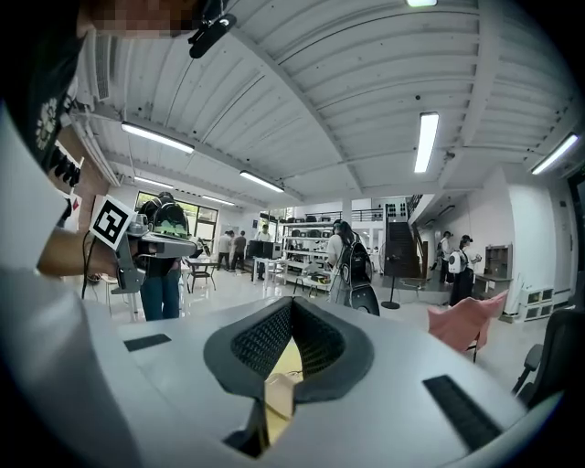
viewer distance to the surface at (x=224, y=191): 14.7 feet
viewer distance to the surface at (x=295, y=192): 14.2 feet
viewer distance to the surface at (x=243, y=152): 8.1 feet
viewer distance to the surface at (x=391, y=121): 4.4 feet
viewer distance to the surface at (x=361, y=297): 4.2 feet
